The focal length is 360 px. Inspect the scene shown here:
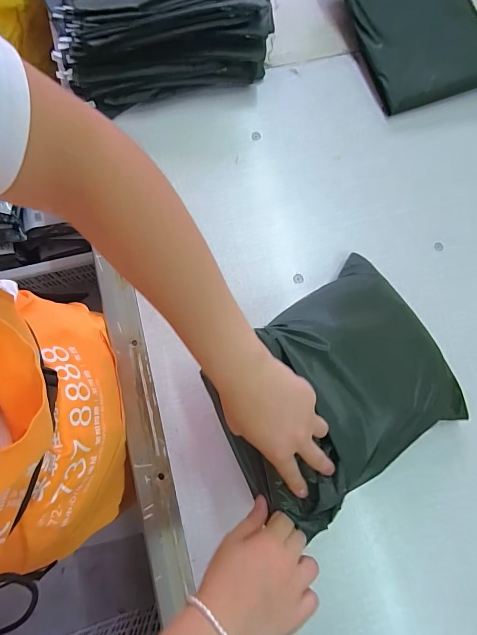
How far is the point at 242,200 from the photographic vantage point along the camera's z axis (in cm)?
54.7

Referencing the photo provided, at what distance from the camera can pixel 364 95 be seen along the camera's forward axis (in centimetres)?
61.6

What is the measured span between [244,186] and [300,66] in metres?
0.243

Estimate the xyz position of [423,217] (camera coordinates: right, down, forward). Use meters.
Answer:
(0.280, -0.154, 0.588)

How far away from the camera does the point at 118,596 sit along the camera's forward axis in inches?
41.44

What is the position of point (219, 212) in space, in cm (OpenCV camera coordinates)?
(-3.2, -15.5, 52.9)

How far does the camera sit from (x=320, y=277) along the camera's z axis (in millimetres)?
537

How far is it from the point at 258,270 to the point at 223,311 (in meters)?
0.235

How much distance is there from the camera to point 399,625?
45.9 centimetres

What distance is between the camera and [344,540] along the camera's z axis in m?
0.474

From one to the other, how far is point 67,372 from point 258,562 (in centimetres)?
24.8

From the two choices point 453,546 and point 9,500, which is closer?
point 9,500

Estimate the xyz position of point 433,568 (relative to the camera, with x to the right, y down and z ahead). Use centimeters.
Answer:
(24.3, 31.9, 47.7)

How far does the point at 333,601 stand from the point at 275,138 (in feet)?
2.148

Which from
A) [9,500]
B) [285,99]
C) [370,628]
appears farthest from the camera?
[285,99]

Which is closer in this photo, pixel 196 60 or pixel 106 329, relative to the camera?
pixel 106 329

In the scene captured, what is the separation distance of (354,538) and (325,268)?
0.363 m

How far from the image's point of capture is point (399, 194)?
1.930 feet

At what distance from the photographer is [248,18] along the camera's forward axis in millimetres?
522

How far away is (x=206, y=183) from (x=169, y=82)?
168mm

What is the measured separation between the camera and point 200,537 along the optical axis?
1.465ft

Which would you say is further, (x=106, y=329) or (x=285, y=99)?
(x=285, y=99)

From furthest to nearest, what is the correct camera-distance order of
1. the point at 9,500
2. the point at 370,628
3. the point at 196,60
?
the point at 196,60, the point at 370,628, the point at 9,500
